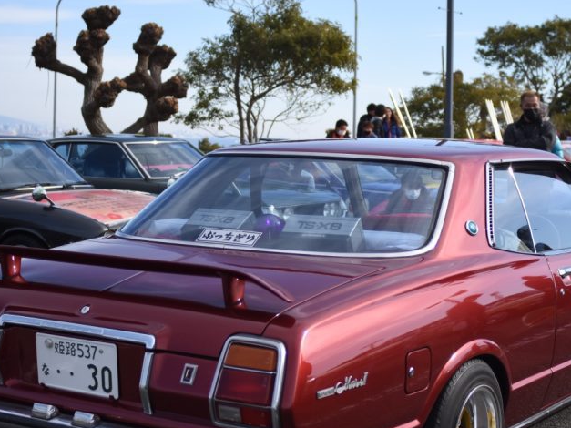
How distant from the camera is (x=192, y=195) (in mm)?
4311

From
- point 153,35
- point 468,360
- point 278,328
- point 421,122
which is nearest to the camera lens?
point 278,328

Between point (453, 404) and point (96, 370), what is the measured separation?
119cm

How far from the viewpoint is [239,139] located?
34.5m

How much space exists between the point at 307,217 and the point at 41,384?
1.19m

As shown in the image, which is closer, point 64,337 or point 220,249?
point 64,337

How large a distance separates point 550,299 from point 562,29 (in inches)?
2735

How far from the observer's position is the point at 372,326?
3.18m

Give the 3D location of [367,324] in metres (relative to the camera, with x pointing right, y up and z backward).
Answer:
(0.26, -0.35, -3.17)

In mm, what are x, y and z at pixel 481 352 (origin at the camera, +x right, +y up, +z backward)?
(698, -496, -3589)

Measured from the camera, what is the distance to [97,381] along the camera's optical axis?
3212mm

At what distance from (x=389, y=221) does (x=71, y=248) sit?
126cm

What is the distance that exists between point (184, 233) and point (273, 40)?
30712 millimetres

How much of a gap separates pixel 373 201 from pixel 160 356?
124cm

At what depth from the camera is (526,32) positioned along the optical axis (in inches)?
2796

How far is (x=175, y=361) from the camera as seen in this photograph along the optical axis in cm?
307

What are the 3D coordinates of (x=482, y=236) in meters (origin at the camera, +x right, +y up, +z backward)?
(0.77, -0.09, -3.97)

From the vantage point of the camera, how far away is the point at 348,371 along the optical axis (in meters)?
3.05

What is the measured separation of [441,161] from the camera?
407cm

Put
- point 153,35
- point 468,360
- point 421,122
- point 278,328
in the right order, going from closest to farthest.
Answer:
point 278,328 → point 468,360 → point 153,35 → point 421,122

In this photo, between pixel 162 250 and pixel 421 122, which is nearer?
pixel 162 250

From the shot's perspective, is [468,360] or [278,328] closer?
[278,328]

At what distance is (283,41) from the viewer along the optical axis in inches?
1346
